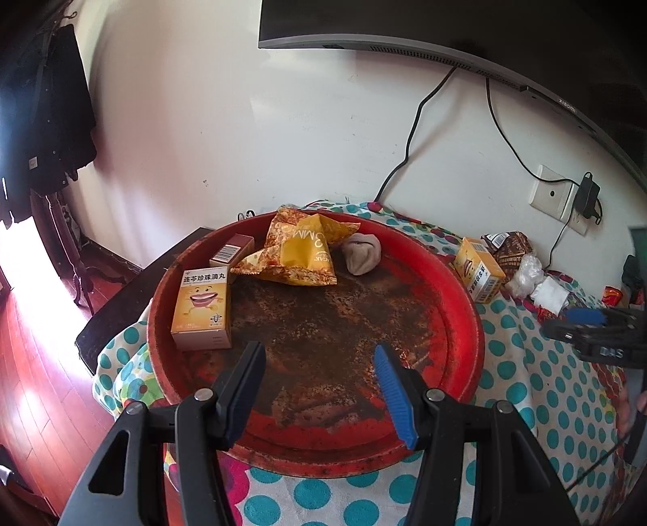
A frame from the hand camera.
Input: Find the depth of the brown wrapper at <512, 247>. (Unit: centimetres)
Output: 33.0 centimetres
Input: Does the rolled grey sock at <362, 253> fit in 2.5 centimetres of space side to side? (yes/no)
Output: no
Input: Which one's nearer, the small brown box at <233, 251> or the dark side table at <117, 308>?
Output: the small brown box
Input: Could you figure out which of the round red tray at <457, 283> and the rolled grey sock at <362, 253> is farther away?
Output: the rolled grey sock
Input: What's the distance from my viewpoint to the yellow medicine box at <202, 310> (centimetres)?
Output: 20.2 centimetres
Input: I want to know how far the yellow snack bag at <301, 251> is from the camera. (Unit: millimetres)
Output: 254 millimetres
